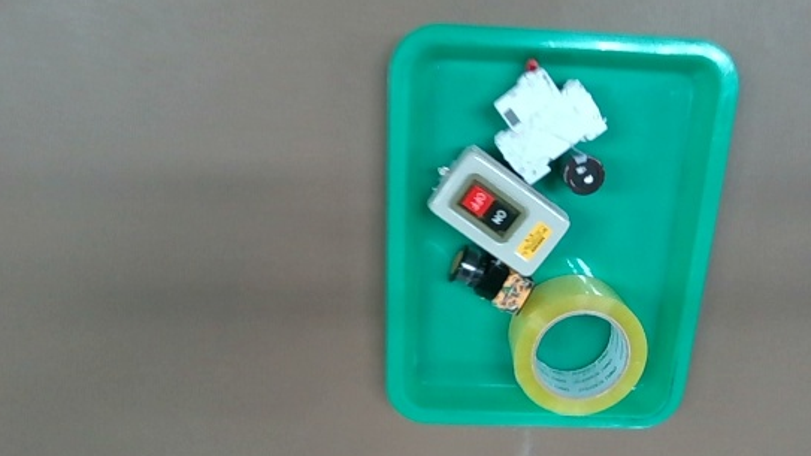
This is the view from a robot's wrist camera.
If the left arm grips the green tray near (x=666, y=91) across its width and the right arm grips the tape the same way, which arm's gripper is open wider, left arm or right arm?
left arm

If only a small saucer is free to put one down on, which would fit on it less easily, the tape or the green tray near (x=666, y=91)?
the green tray

